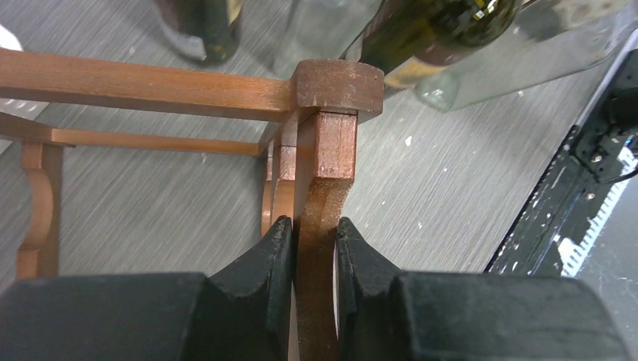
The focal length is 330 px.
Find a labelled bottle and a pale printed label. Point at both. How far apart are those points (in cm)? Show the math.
Labelled bottle: pixel (198, 22), depth ≈ 24.3 cm
Pale printed label: pixel (415, 71), depth ≈ 26.2 cm
Gap across the image ≈ 17.2 cm
Depth gap = 26.2 - 24.3 = 1.9 cm
Straight-line distance = √(gap across the image² + depth gap²) = √(17.2² + 1.9²) = 17.3 cm
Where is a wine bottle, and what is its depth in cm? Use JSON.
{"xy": [421, 34], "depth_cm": 22.3}
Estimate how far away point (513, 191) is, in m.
0.442
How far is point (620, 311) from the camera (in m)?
0.484
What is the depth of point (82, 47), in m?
0.319
